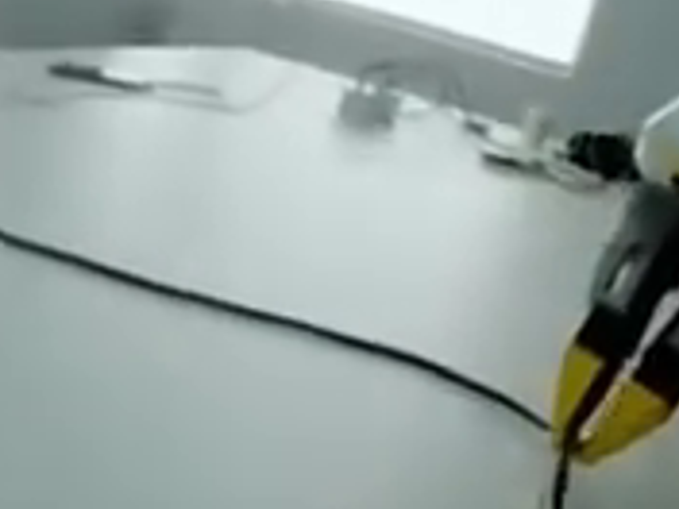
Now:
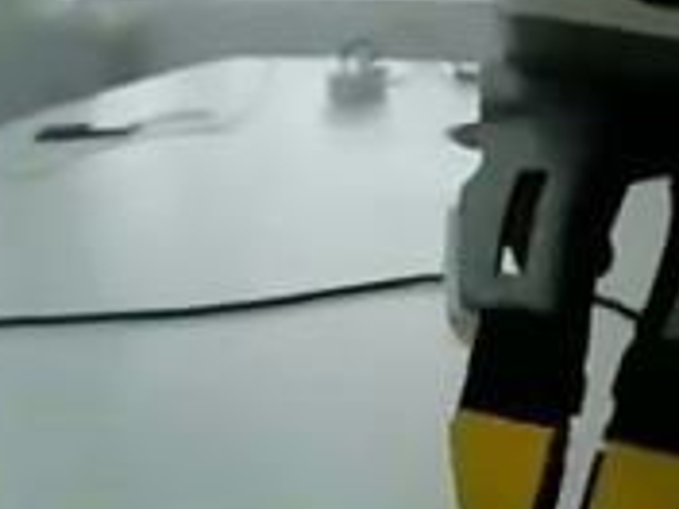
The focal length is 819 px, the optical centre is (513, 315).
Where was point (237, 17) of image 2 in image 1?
[268, 12]
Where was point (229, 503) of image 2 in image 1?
[167, 448]
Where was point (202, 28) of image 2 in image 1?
[232, 14]
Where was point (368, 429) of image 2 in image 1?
[318, 416]
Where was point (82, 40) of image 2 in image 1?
out of view
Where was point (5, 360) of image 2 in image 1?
out of view
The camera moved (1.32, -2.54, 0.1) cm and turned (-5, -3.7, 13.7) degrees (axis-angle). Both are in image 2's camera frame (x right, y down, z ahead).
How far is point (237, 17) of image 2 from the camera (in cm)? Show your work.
Match in image 1: (268, 12)
Lens distortion: too large to triangulate
Estimated depth ≈ 241.0 cm
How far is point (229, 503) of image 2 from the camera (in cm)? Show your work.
Match in image 1: (167, 448)
Lens distortion: too large to triangulate
Estimated depth ≈ 36.2 cm
